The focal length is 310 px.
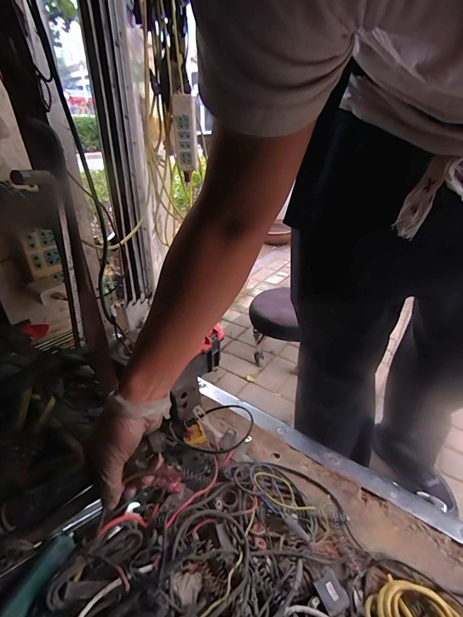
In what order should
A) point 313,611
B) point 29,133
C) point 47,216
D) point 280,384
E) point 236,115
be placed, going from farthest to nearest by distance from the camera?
point 280,384
point 313,611
point 47,216
point 29,133
point 236,115

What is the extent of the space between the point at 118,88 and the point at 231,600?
0.939 metres

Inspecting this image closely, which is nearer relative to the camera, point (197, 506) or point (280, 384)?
point (197, 506)

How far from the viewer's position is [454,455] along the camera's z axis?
884 mm

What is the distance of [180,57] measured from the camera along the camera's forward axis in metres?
0.822

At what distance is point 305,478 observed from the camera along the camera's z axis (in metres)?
0.506

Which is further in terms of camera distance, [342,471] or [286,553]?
[342,471]

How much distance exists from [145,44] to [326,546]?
1.091m

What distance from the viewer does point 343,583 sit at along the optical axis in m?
0.393

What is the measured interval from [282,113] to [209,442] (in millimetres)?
510

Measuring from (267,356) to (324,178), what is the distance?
870mm

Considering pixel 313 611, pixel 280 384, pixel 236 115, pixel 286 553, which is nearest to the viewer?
pixel 236 115

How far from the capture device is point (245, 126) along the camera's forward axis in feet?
0.709

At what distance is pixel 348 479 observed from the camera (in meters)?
0.506

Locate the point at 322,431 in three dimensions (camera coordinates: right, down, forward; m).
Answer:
(0.166, 0.225, 0.570)

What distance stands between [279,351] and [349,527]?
0.835 meters

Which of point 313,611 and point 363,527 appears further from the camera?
point 363,527

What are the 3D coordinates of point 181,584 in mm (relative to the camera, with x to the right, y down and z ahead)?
(-58, 319, 360)

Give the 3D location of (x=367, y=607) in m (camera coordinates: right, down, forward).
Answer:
(0.160, 0.352, 0.367)

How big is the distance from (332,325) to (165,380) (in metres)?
0.285

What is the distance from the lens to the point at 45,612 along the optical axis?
0.320m

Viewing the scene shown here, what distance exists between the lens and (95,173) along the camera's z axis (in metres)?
2.236

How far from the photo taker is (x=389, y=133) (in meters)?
0.399
